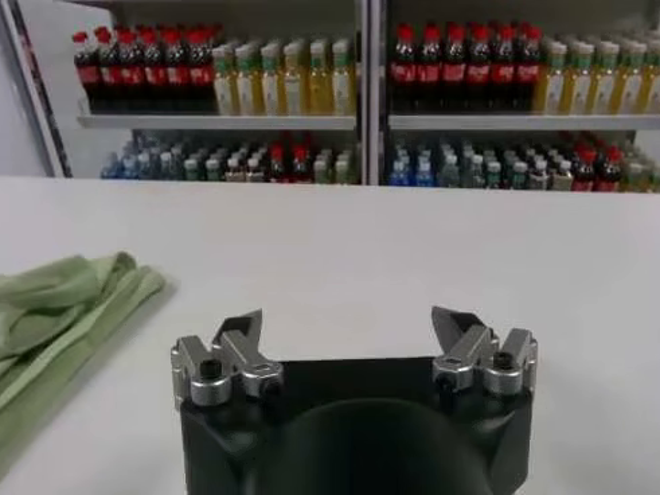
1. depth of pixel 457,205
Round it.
54 cm
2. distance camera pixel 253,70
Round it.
137 cm
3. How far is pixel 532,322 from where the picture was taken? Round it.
33 cm
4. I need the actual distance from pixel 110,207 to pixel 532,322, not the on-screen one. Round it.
51 cm
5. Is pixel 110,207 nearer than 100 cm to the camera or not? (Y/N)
Y
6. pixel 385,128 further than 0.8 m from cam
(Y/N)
Y
